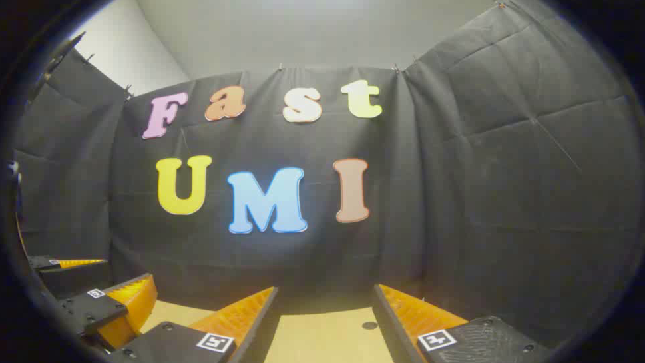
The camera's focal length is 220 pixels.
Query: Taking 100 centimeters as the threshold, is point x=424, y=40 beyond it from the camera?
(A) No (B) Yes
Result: (B)
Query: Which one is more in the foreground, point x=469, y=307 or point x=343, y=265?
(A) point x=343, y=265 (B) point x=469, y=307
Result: (B)
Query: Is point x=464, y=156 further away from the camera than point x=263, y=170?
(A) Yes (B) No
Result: (B)
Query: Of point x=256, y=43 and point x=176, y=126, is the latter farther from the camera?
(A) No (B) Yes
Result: (A)
